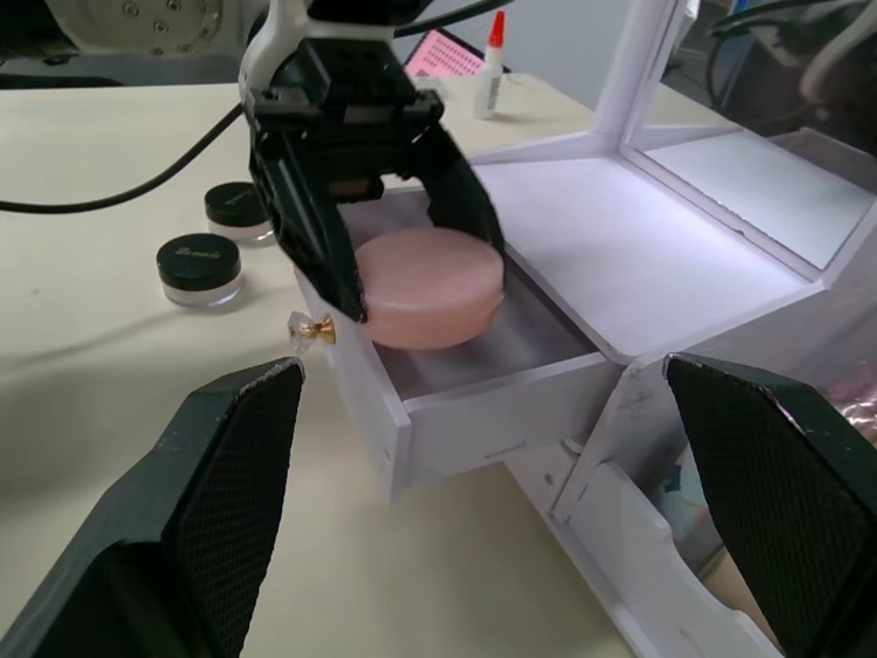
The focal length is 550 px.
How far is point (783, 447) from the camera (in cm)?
7.1
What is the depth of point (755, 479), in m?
0.076
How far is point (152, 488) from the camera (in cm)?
6.0
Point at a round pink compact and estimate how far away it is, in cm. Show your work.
Position in the image: (426, 285)
Opposite edges: (365, 296), (503, 279)
Size in the image = √((503 - 365)² + (296 - 279)²) = 139 px
Real size ≈ 4.6 cm
Depth = focal length · real size / size in the image = 550 · 4.6 / 139 = 18.2 cm
